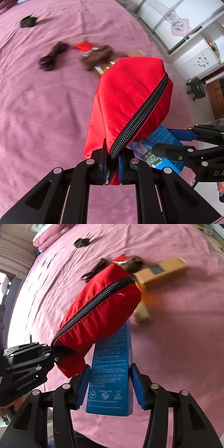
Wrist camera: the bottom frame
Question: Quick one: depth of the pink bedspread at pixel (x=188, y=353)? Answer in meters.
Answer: 0.161 meters

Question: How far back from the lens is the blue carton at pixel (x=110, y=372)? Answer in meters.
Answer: 0.115 meters

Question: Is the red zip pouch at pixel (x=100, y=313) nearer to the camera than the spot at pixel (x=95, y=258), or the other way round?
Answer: the red zip pouch at pixel (x=100, y=313)

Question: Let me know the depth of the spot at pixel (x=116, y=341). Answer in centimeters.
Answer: 13.8 centimeters

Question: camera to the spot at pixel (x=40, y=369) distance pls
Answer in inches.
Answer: 3.7 inches

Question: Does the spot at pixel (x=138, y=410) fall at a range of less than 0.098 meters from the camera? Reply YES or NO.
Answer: NO

